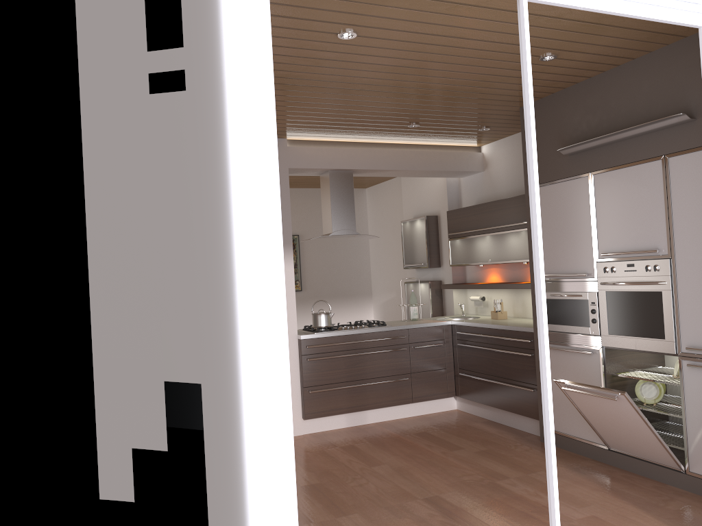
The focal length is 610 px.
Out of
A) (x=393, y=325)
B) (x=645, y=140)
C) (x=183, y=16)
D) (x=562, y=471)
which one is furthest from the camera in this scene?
(x=393, y=325)

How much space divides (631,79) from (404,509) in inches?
120

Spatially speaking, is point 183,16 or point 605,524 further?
point 605,524

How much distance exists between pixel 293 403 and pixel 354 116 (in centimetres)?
258

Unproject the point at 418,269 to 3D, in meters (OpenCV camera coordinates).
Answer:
(0.83, 0.08, 7.47)

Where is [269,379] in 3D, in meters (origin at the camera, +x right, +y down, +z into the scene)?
(-0.25, 0.36, 1.90)

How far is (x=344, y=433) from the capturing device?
548 centimetres

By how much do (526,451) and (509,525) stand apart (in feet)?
4.54

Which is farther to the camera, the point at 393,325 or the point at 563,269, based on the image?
the point at 393,325

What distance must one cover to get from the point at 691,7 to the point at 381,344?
380cm

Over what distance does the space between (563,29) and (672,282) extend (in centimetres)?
166

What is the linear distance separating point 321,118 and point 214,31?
10.1 ft

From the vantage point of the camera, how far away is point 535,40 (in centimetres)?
347

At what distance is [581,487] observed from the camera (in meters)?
3.83

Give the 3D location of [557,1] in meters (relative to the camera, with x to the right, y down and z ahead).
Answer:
(0.84, -1.06, 2.47)

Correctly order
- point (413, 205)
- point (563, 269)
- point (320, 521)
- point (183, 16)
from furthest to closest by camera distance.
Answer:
1. point (413, 205)
2. point (563, 269)
3. point (320, 521)
4. point (183, 16)

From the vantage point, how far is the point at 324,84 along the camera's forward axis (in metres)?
4.05

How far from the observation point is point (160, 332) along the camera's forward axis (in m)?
1.76

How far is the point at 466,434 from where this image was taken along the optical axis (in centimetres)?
521

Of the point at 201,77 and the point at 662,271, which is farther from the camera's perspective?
the point at 662,271

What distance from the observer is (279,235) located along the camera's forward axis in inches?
76.3

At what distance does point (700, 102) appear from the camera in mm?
3488

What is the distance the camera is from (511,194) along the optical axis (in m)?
6.00
